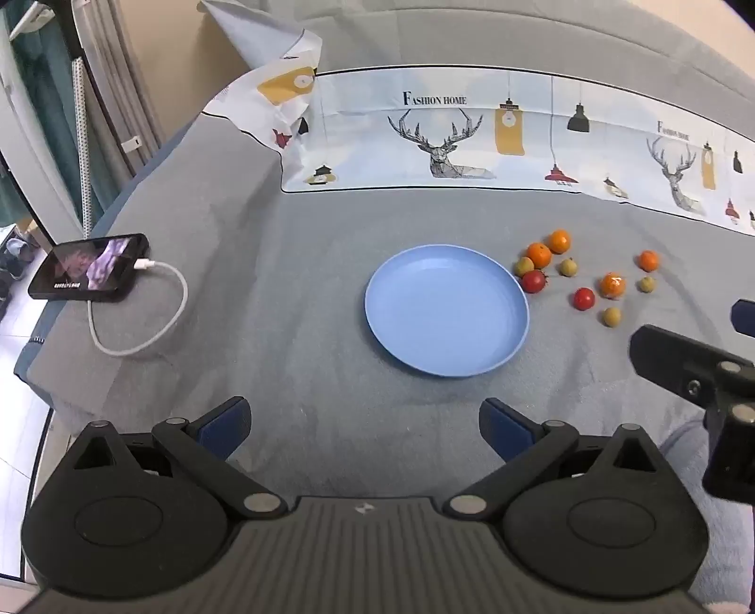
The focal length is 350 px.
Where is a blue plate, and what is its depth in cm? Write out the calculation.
Pixel: (447, 310)
Opposite edges: (365, 310), (528, 310)
Size in pixels = 528 - 365 = 163 px
Real size ≈ 19.7 cm
Distance = focal length · real size / size in pixels = 350 · 19.7 / 163 = 42.3 cm
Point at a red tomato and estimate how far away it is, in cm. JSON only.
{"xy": [583, 297], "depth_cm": 40.3}
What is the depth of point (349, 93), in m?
0.584
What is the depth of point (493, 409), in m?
0.125
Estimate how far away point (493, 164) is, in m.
0.616
